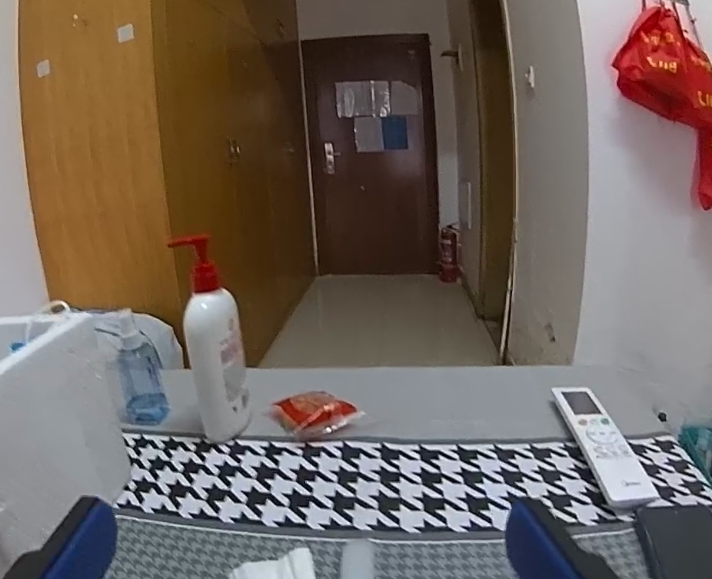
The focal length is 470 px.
Question: Does the camera see point 84,114 from a shorter distance than point 539,314?
a. Yes b. No
Answer: a.

Question: how about point 393,331, is it farther than 690 cm from the camera
a. Yes b. No
Answer: b.

Question: How far away does point 121,68 sit from the point where this was shot?
a. 363 cm b. 217 cm c. 130 cm
Answer: c.

Question: What depth would a depth sensor at the camera report for point 168,519?
a. 32 cm b. 10 cm c. 18 cm d. 5 cm
Answer: a.

Question: Of the two, point 455,137 and point 669,351, which one is farther back?
a. point 669,351 b. point 455,137
Answer: b.

Question: If you measured straight from point 539,314 to point 455,137 with a ruler, what would you get?
a. 239 cm b. 114 cm c. 26 cm d. 55 cm
Answer: a.

